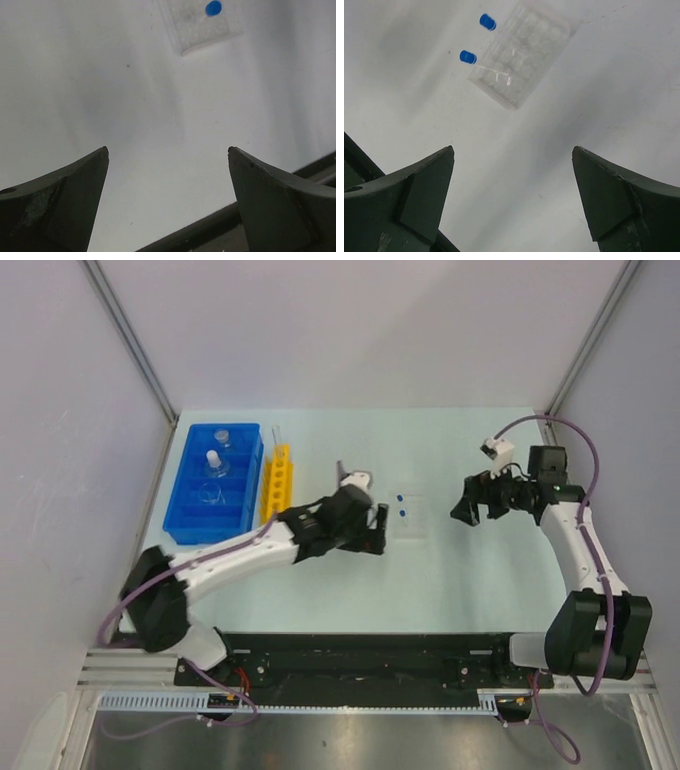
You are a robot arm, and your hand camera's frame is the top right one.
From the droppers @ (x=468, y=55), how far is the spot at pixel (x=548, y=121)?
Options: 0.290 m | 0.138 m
0.138 m

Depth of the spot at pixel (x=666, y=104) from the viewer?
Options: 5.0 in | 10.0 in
10.0 in

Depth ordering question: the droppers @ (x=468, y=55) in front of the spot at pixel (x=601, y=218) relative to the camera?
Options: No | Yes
No

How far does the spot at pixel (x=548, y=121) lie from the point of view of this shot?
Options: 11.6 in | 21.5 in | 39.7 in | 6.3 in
11.6 in

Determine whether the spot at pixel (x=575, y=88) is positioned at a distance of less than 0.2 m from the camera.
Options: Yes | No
No

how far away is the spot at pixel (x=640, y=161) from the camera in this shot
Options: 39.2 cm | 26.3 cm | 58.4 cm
26.3 cm

